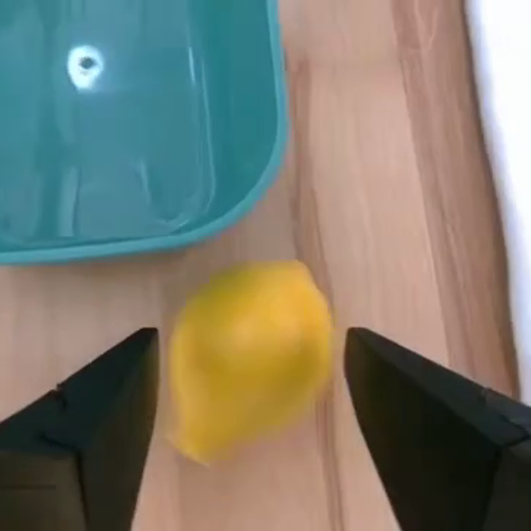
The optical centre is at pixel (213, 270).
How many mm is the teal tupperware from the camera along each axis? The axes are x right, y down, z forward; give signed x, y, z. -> (-45, -49, 160)
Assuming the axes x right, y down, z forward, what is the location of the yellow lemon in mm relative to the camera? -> (9, 16, 113)
